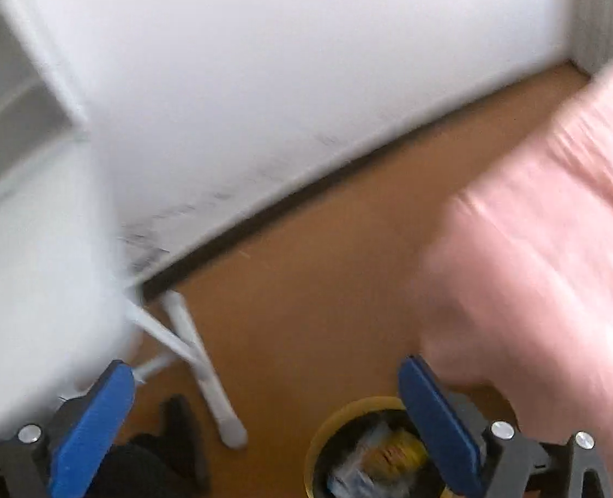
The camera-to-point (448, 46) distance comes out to 984 millimeters.
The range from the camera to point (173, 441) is 645 millimeters.
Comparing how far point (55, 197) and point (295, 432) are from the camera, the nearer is point (55, 197).
